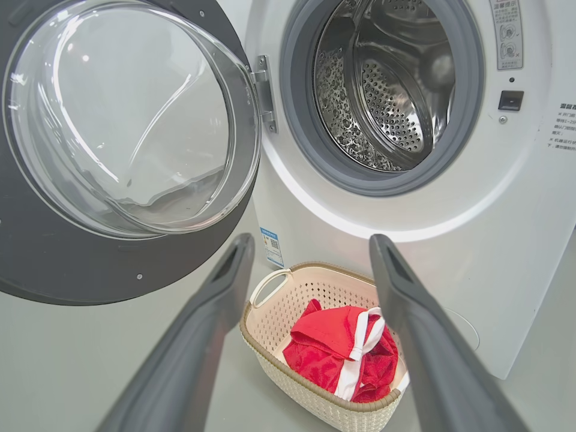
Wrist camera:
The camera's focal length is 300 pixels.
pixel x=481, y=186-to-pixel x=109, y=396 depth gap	171 mm
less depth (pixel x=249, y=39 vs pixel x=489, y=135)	pixel x=489, y=135
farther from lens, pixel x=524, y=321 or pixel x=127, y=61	pixel x=524, y=321
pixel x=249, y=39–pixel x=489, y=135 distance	396 mm
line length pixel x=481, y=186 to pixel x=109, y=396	743 mm
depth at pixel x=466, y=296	436 mm
